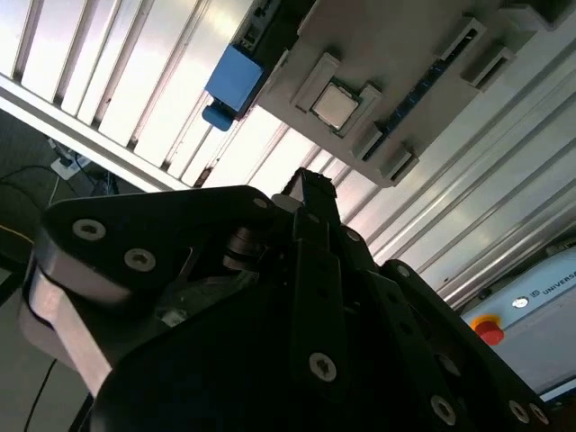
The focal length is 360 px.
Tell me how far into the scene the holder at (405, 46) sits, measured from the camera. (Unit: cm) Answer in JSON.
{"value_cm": 30.6}
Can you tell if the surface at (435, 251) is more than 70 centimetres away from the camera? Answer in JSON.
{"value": false}
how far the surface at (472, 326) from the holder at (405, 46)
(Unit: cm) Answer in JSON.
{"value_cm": 32.7}
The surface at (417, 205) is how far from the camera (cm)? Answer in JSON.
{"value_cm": 39.5}
